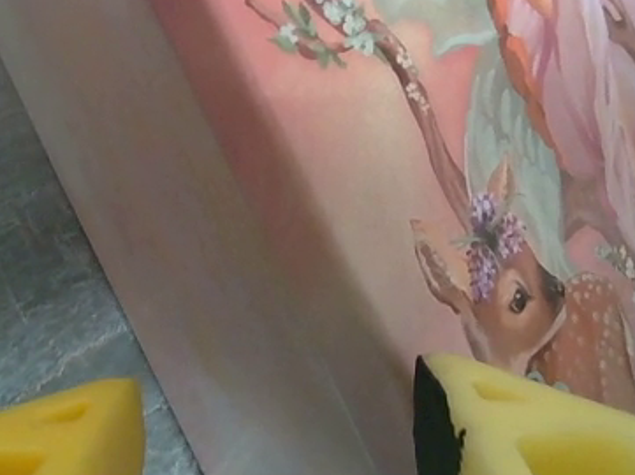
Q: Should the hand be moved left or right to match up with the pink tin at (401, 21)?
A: I'd say right.
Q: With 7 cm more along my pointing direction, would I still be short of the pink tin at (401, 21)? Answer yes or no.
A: no
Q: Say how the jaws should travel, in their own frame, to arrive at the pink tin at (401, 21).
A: Shift 2.0 cm to the right, 4.1 cm up and 3.8 cm forward.
